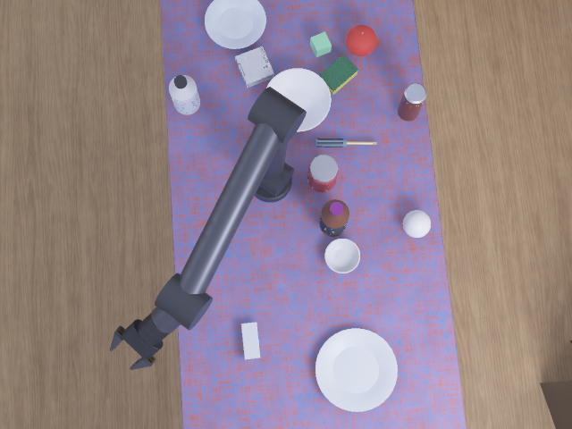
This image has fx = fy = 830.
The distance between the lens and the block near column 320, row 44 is 2.10 m.
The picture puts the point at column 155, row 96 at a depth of 2.86 m.
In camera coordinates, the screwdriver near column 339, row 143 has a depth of 2.06 m.
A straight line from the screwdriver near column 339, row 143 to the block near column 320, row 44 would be 0.26 m long.
